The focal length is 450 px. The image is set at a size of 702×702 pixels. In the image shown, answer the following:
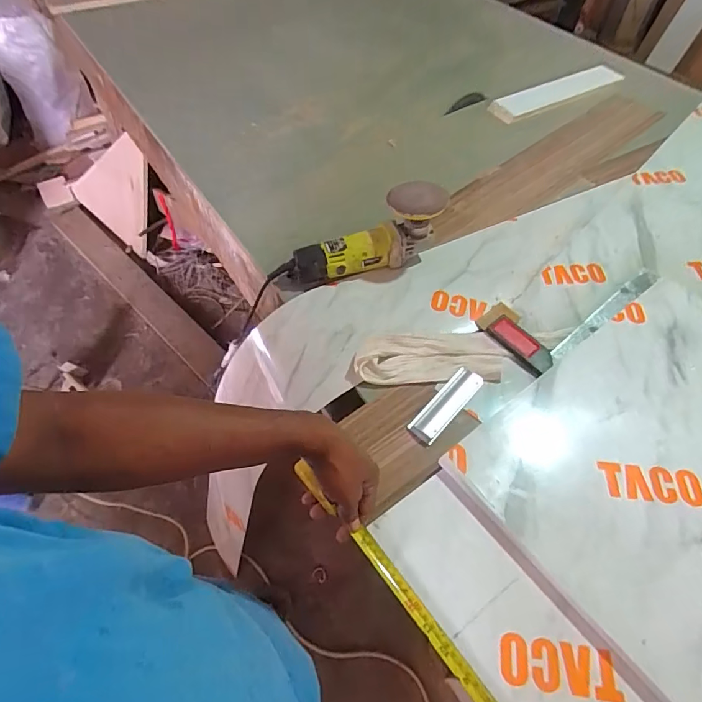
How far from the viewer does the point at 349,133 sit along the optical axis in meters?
1.048

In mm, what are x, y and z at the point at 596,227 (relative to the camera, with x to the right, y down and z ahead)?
(468, -237, 867)

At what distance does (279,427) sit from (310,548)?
97.2 centimetres

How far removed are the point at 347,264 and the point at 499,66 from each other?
1.056m

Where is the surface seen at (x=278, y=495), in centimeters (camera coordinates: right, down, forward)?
(-20.7, 41.2, 129.6)

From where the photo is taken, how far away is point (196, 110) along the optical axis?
3.755 ft

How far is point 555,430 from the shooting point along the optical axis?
574 mm

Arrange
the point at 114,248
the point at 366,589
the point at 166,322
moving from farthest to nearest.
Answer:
the point at 114,248
the point at 166,322
the point at 366,589

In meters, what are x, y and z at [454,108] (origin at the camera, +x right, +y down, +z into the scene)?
(0.255, -0.598, 1.119)

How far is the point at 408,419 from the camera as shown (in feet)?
2.020

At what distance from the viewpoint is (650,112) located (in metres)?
1.169

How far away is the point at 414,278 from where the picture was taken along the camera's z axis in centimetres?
76.9

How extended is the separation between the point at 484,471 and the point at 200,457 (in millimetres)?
329

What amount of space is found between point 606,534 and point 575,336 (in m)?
0.302

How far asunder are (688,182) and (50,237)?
2404 mm

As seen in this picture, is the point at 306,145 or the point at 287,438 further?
the point at 306,145

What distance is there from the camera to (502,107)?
3.658 ft

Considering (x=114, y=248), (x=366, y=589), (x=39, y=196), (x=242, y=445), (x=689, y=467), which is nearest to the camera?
(x=242, y=445)

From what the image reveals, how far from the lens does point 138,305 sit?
1.812 metres

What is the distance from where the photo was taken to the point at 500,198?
921mm

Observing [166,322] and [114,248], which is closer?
[166,322]

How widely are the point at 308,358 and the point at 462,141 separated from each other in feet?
2.393

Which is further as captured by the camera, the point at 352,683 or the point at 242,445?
the point at 352,683
